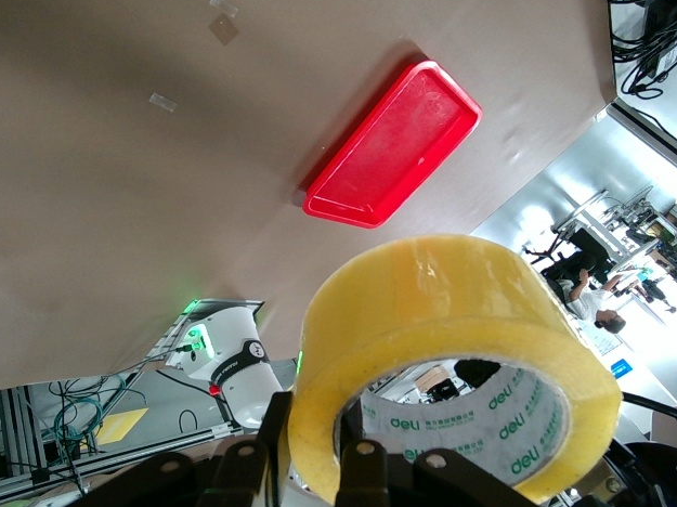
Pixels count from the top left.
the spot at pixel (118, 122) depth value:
49.9 cm
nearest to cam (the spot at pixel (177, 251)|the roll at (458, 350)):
The roll at (458, 350)
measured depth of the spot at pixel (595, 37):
86.5 cm
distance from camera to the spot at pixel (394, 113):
73.0 cm
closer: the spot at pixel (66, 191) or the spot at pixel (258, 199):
The spot at pixel (66, 191)
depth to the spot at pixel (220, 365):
88.2 cm
